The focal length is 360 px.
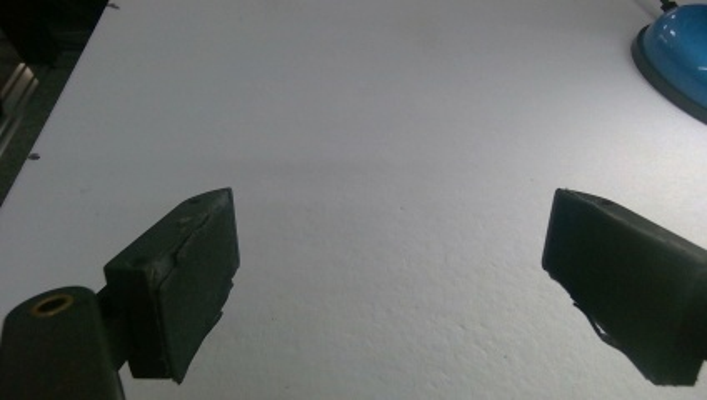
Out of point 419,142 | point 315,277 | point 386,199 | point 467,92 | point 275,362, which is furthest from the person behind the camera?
point 467,92

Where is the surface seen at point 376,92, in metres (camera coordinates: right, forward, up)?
(0.013, 0.217, 0.065)

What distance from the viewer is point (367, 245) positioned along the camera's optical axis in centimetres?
15.6

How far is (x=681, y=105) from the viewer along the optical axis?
9.44 inches

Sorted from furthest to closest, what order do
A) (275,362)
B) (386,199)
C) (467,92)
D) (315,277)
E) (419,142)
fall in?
(467,92) > (419,142) > (386,199) > (315,277) > (275,362)

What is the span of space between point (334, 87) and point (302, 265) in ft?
0.381

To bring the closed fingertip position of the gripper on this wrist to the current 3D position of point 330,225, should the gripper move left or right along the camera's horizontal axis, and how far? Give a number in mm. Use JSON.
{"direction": "left", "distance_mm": 20}

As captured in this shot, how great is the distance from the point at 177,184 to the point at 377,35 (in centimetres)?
16.9

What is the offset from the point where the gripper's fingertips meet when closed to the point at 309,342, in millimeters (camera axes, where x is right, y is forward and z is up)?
(-26, 16, -44)

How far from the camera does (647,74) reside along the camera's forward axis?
254 mm

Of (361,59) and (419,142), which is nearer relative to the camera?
(419,142)

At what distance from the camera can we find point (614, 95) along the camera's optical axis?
9.66 inches

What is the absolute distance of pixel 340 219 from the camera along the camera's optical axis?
6.39 inches

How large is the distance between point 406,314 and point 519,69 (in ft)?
0.641

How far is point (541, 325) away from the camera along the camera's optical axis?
0.476 feet

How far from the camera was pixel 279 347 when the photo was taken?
12.8 centimetres

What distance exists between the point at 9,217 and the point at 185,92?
0.097 meters

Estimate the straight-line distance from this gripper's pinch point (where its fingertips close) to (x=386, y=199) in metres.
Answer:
0.059

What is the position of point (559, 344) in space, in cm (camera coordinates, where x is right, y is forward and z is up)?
(8.1, 14.2, -5.7)

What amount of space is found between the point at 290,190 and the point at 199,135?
0.057 m

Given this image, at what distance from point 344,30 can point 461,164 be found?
131 mm

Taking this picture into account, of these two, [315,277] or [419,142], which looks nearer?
[315,277]

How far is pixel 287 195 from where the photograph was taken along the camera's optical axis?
16.6 cm

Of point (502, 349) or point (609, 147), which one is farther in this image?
point (609, 147)

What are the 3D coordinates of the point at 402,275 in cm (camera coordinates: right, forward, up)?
(2.0, 15.0, -3.1)

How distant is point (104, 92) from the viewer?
0.621ft

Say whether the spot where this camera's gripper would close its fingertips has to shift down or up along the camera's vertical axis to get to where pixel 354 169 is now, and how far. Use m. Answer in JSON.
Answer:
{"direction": "up", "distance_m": 0.023}
